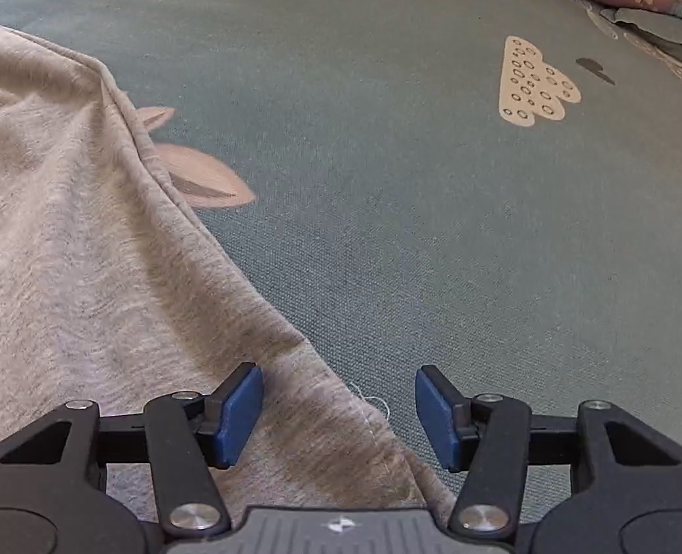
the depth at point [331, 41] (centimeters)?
Its depth is about 29.8 centimeters.
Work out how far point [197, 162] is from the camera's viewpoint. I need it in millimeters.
Estimated at 218 millimeters.
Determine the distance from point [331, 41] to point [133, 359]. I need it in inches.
My estimate is 9.9 inches.
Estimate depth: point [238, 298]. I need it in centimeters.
15.4 centimeters.
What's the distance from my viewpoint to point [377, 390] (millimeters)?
The depth is 176 millimeters.
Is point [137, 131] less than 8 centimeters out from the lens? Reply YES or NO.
NO
